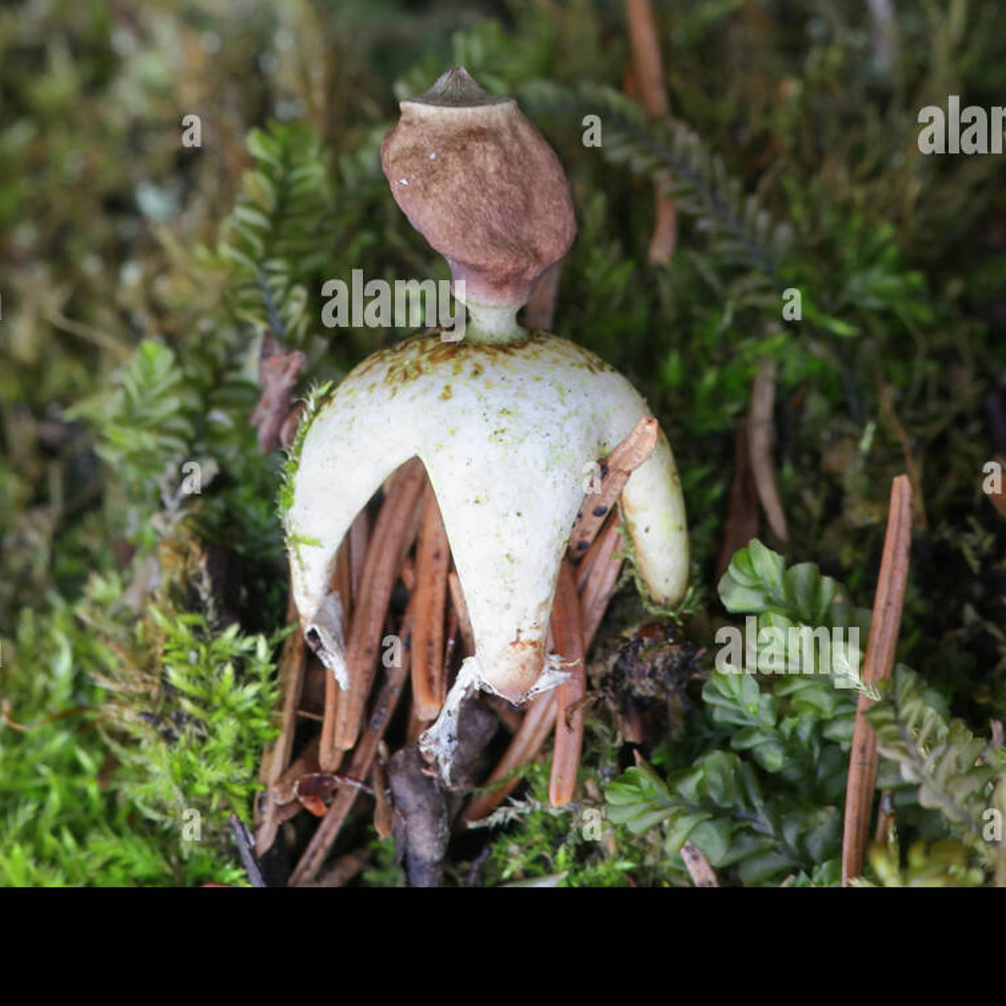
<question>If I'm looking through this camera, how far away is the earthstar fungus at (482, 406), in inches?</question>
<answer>Approximately 2.9 inches</answer>
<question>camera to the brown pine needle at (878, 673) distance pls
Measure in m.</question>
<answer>Approximately 0.077 meters</answer>
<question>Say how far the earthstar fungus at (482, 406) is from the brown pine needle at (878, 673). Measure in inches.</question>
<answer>Approximately 0.9 inches</answer>
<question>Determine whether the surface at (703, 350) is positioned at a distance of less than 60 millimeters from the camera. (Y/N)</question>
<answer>N</answer>
